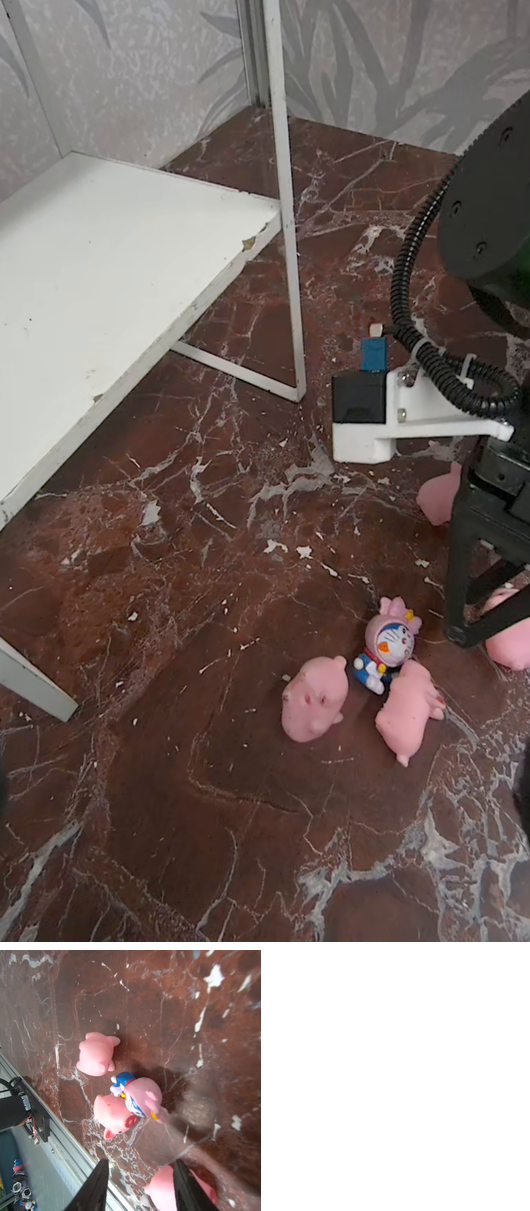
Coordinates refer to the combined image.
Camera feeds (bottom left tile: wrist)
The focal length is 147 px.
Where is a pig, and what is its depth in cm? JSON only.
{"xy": [114, 1117], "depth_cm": 12.0}
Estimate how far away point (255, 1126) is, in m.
0.085
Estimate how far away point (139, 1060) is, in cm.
12.9
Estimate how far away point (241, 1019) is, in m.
0.080
